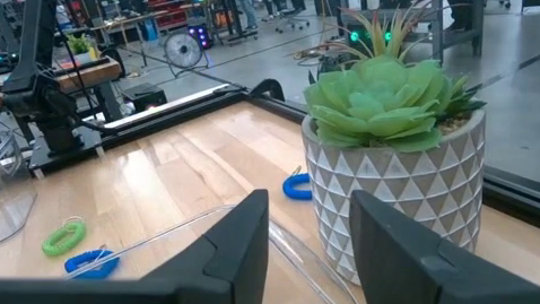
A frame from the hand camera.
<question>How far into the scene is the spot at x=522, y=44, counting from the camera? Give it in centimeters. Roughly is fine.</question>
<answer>346 cm.</answer>
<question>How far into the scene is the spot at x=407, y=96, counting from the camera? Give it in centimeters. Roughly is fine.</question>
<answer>22 cm.</answer>
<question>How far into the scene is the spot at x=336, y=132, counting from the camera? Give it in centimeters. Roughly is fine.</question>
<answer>24 cm.</answer>
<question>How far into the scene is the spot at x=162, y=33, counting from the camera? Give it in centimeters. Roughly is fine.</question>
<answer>425 cm.</answer>
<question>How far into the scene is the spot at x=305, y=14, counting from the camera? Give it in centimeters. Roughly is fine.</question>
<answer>444 cm.</answer>
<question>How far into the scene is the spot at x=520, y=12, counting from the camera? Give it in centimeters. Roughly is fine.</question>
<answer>443 cm.</answer>
